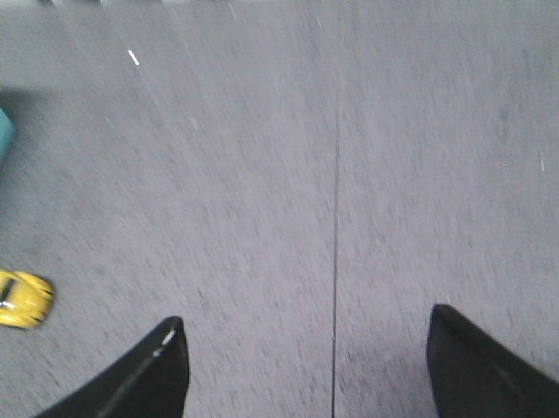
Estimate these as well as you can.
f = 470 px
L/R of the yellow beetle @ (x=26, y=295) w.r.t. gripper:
left
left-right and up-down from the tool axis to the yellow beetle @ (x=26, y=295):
235 mm left and 128 mm down
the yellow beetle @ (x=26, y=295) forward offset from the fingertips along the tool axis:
248 mm
